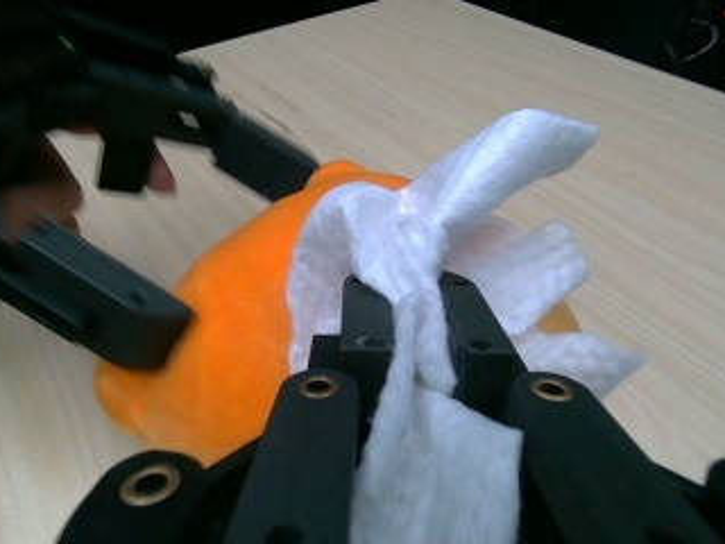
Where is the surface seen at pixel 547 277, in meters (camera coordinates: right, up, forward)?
(0.048, -0.001, 0.128)

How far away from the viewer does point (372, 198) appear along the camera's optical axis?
111mm

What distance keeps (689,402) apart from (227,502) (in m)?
0.228

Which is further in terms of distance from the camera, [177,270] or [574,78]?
[574,78]

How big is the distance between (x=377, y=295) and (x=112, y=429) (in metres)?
0.171

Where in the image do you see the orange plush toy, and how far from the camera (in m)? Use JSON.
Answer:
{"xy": [227, 329], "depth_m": 0.104}

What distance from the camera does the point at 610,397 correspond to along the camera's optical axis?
222mm

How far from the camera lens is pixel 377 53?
19.33 inches

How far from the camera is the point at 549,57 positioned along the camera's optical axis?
1.584 ft

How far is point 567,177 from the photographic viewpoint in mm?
341

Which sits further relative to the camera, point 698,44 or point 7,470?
point 698,44

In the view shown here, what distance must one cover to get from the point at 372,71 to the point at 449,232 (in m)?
0.395

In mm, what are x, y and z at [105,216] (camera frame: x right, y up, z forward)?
(-165, 36, 312)

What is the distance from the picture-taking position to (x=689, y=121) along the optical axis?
0.399 m

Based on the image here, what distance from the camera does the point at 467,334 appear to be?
8.1 centimetres

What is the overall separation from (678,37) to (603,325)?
5.622 ft

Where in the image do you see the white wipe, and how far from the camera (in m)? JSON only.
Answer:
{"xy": [420, 273], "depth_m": 0.097}

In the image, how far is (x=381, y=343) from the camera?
79 mm
